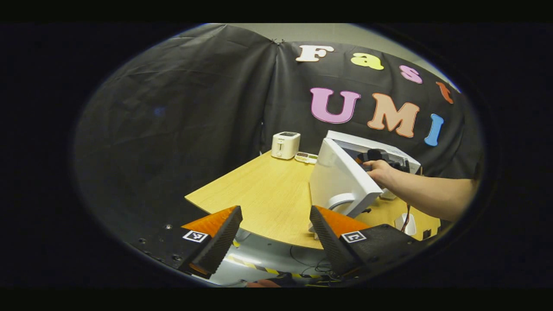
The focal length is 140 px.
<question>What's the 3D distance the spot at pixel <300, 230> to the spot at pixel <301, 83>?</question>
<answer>90.1 centimetres</answer>
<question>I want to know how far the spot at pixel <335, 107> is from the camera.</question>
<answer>74.7 centimetres</answer>
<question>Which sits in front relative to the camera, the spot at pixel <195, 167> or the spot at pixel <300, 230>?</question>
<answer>the spot at pixel <300, 230></answer>
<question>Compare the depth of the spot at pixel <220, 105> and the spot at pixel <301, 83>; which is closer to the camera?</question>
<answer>the spot at pixel <220, 105></answer>
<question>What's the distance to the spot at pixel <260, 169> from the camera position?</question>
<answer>65.7 centimetres</answer>
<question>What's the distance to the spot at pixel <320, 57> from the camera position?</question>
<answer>63.7 centimetres</answer>
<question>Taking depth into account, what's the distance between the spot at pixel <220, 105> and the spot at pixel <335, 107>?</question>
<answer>67.3 centimetres</answer>
